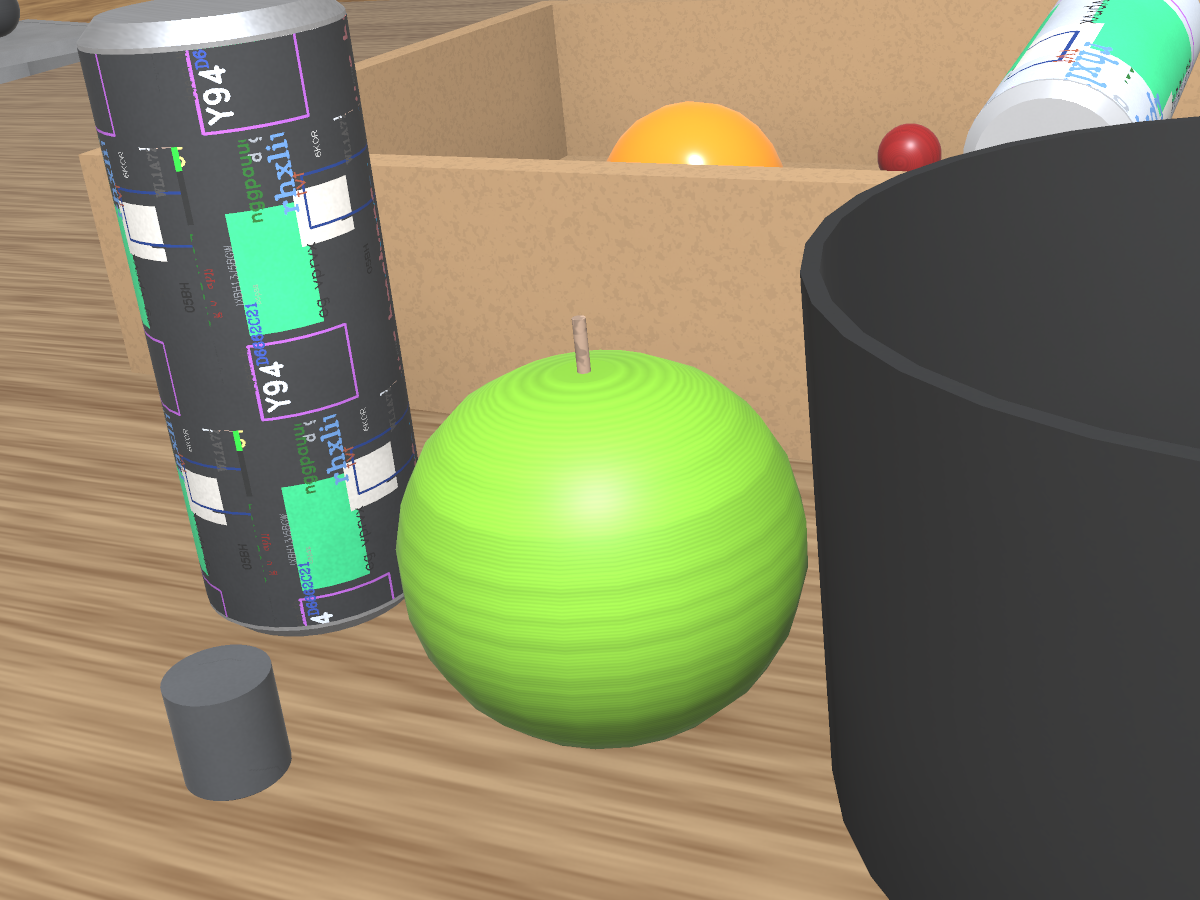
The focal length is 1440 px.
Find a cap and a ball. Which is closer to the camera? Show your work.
Cap: at (227, 722), depth ≈ 26.4 cm
Ball: at (908, 148), depth ≈ 58.5 cm
Depths: 26.4 < 58.5
Closer to the camera: cap
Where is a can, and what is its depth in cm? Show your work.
Location: (261, 297)
Edges: (145, 332), (390, 291)
Span in the image = sqrt((390 - 145)^2 + (332 - 291)^2) = 248 px
True span ≈ 5.1 cm
Depth = focal length * true span / span in the image = 1440 * 5.1 / 248 = 29.6 cm
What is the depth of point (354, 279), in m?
0.297
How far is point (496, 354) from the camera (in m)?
0.415
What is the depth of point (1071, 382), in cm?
30.6
